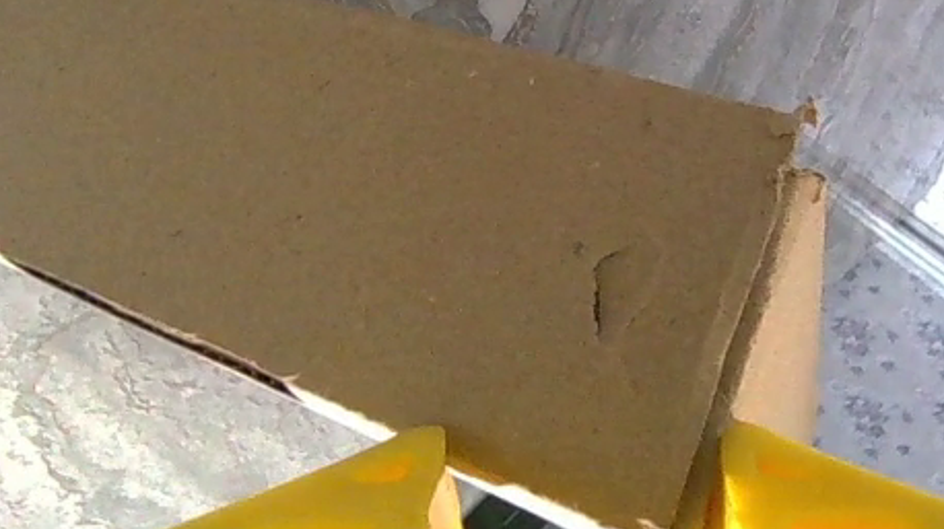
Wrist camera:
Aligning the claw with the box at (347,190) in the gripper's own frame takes 3 centimeters to the left and 2 centimeters up.
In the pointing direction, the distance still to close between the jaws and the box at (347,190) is 3 centimeters.
